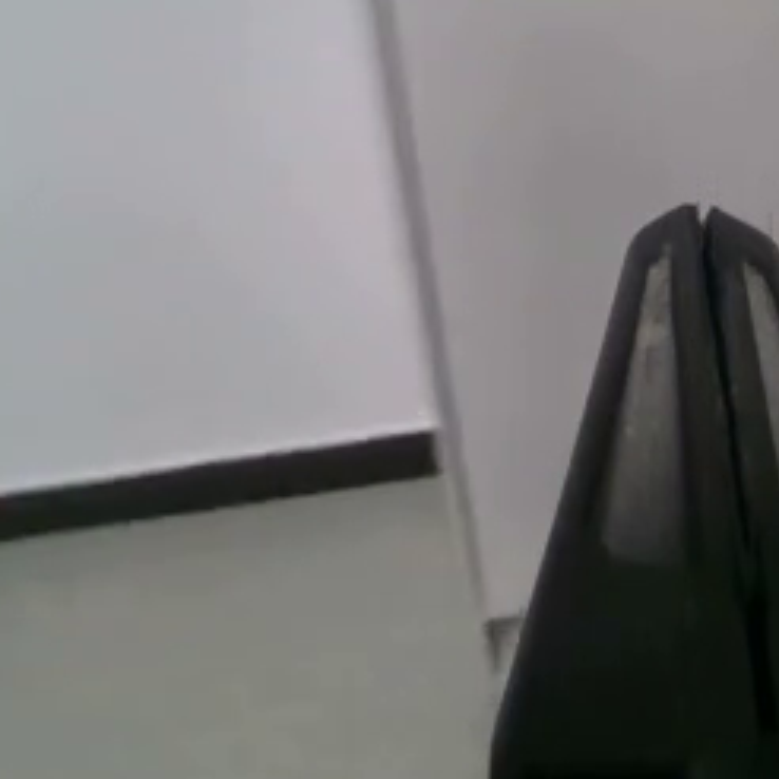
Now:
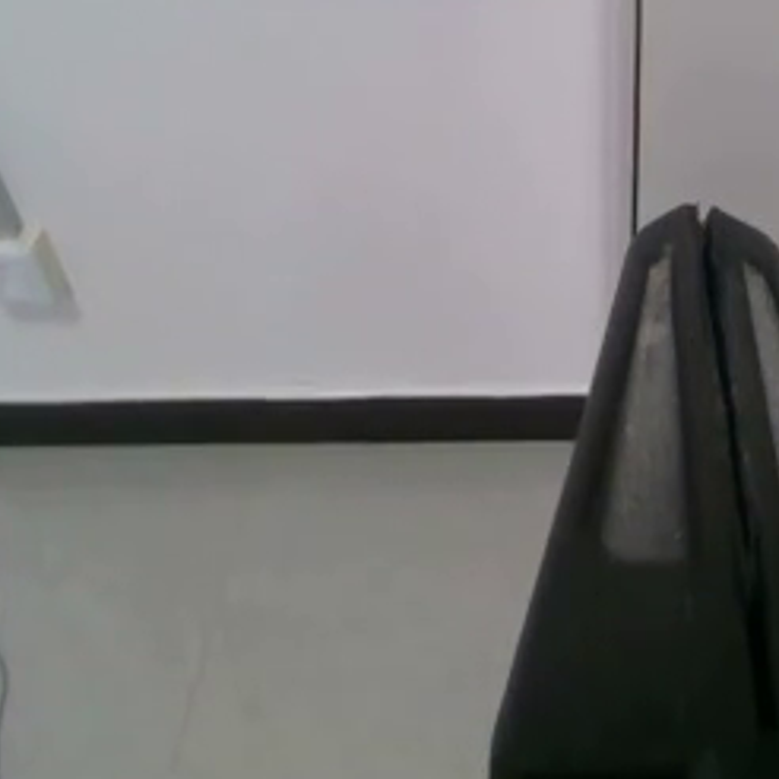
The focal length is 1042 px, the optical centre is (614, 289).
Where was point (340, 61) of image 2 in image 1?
[95, 117]
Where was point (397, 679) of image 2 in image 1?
[252, 766]
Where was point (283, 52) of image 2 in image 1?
[27, 113]
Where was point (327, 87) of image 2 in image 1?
[85, 145]
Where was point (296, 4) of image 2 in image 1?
[33, 60]
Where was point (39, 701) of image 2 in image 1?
out of view
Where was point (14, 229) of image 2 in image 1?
out of view
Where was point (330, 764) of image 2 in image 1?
out of view
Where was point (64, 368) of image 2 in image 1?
out of view
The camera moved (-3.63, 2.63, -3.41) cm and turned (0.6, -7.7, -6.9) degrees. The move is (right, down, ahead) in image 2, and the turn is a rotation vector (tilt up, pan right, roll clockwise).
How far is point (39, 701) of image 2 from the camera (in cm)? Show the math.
Match in image 1: out of view, so can't triangulate
Estimated depth ≈ 92.7 cm
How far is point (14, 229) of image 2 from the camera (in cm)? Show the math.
Match in image 1: out of view, so can't triangulate
Estimated depth ≈ 91.9 cm
